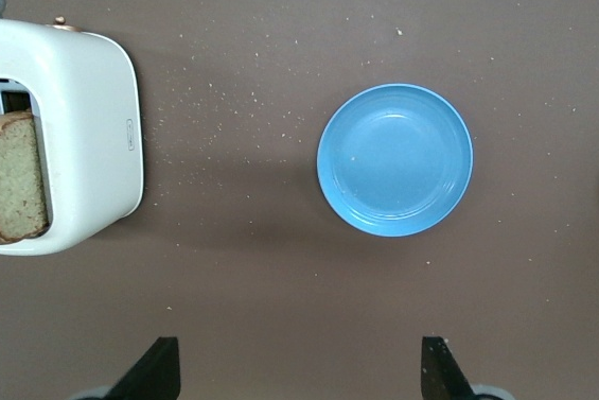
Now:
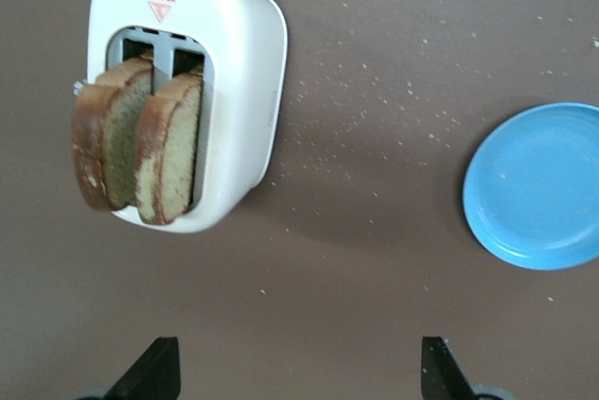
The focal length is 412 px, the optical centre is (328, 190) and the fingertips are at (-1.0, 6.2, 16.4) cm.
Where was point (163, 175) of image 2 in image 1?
out of view
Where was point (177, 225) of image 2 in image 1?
[29, 246]
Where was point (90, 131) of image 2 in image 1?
out of view
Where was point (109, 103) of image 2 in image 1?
out of view
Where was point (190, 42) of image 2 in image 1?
[13, 84]
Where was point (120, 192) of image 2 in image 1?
out of view
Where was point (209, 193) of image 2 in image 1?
[60, 213]
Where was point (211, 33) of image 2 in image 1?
[28, 73]
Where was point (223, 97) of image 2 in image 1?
[51, 125]
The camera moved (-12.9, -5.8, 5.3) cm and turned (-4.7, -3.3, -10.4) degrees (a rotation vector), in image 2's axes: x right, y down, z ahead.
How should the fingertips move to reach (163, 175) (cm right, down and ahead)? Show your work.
In image 1: out of view, so can't triangulate
Estimated depth ≈ 28.5 cm
Right of the camera = (x - centre x) × depth / focal length = (163 - 328) × 28.5 / 412 = -11.4 cm
Down from the camera = (y - centre y) × depth / focal length = (175 - 190) × 28.5 / 412 = -1.0 cm
Offset = (right, down, depth) - fingertips = (-11.4, -1.0, 28.5) - (-1.0, 6.2, 16.4) = (-10.4, -7.2, 12.1) cm
Would the fingertips close on that exact spot? no
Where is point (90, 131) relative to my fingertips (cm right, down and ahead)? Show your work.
In image 1: out of view, so can't triangulate
Estimated depth ≈ 26.7 cm
Right of the camera = (x - centre x) × depth / focal length = (90 - 328) × 26.7 / 412 = -15.4 cm
Down from the camera = (y - centre y) × depth / focal length = (131 - 190) × 26.7 / 412 = -3.8 cm
Offset = (right, down, depth) - fingertips = (-15.4, -3.8, 26.7) - (-1.0, 6.2, 16.4) = (-14.4, -10.0, 10.3) cm
Would the fingertips close on that exact spot? no
